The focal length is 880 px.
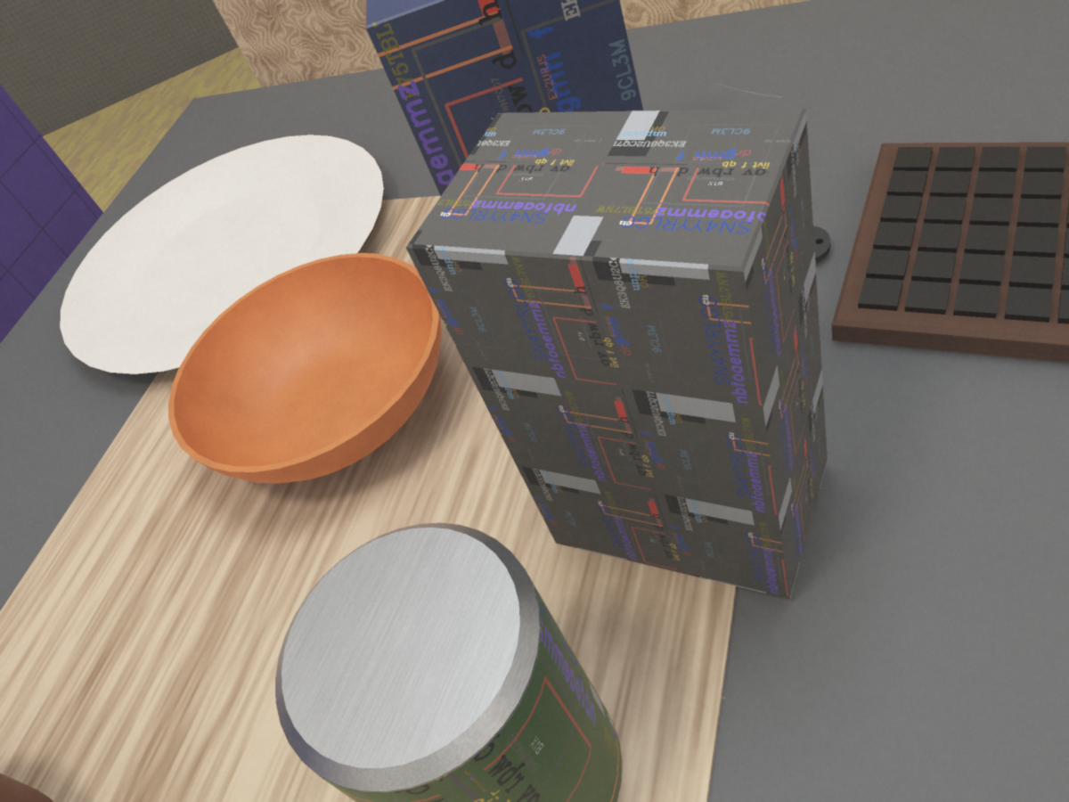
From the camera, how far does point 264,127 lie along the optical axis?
69.3cm

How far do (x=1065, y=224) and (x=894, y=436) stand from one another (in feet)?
0.421

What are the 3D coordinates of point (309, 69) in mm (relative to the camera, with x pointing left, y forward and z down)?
(217, 844, -320)

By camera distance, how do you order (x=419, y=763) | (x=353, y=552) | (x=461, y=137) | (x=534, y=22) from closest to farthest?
(x=419, y=763) → (x=353, y=552) → (x=534, y=22) → (x=461, y=137)

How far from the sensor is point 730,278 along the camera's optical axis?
0.673ft

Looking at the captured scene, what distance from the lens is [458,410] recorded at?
0.429 metres

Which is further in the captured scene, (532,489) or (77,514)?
(77,514)

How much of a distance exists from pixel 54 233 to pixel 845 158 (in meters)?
0.766

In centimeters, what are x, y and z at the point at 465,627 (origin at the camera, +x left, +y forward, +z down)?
(1.8, 22.3, 5.8)

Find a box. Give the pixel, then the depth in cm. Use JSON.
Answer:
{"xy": [645, 329], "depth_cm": 23.2}

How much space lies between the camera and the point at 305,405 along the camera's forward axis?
0.457 m

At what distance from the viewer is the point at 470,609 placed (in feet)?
0.742

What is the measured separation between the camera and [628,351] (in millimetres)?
242

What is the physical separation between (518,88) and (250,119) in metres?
0.413

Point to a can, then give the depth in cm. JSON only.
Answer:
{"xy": [441, 679], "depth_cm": 21.6}

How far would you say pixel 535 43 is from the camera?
360 mm

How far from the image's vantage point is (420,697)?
214 millimetres

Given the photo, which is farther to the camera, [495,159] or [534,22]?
[534,22]

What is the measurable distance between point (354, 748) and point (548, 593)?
147 mm
